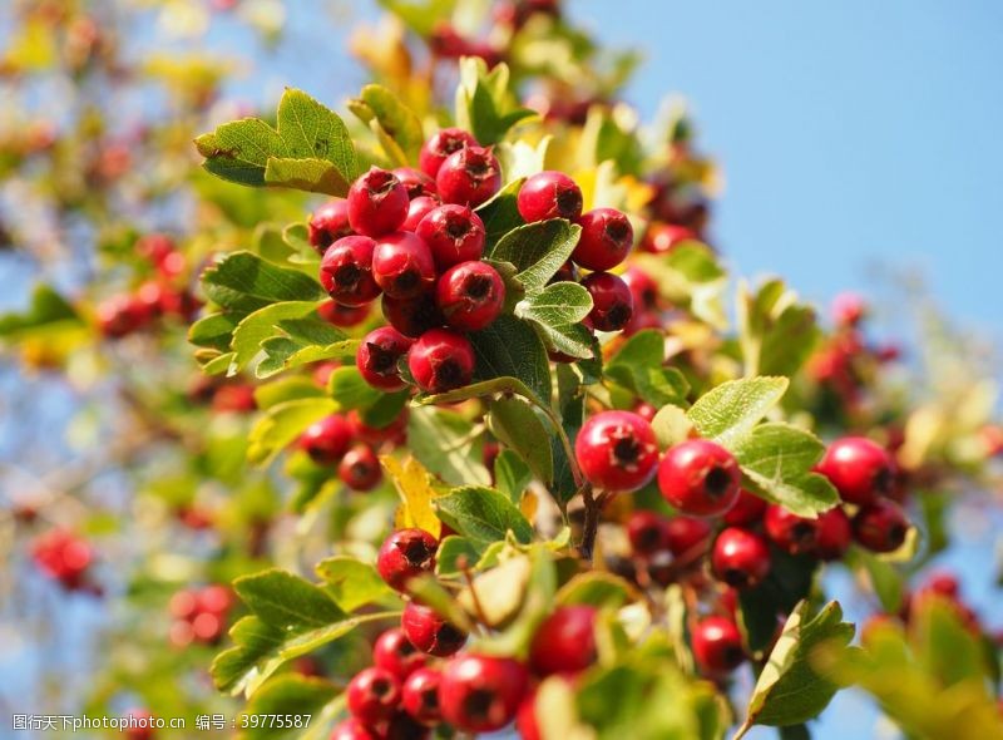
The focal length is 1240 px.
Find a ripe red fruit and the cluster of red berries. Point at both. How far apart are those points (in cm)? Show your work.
Ripe red fruit: pixel (482, 691), depth ≈ 15.4 cm
Cluster of red berries: pixel (199, 615), depth ≈ 34.7 cm
Offset across the image ≈ 8.7 cm
Depth offset = 34.7 − 15.4 = 19.3 cm
Total distance = √(offset across the image² + depth offset²) = √(8.7² + 19.3²) = 21.2 cm
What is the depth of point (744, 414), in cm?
18.8
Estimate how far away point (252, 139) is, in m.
0.189
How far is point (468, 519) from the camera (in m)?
0.182
